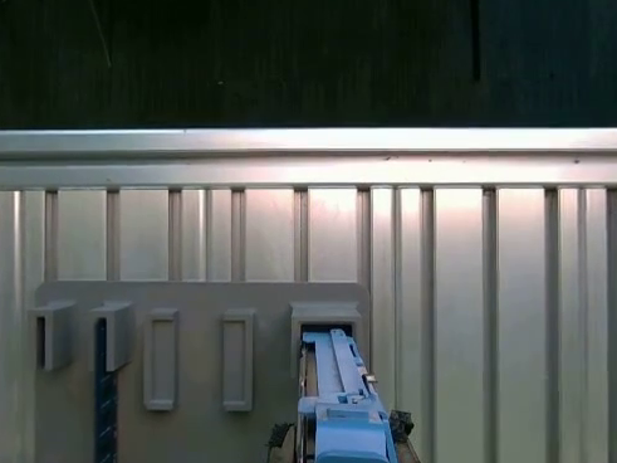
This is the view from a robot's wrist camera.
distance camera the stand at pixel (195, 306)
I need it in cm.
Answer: 30.1cm
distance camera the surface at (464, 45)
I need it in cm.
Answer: 112.9cm
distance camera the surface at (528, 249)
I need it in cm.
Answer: 31.4cm
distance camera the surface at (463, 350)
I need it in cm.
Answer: 31.3cm
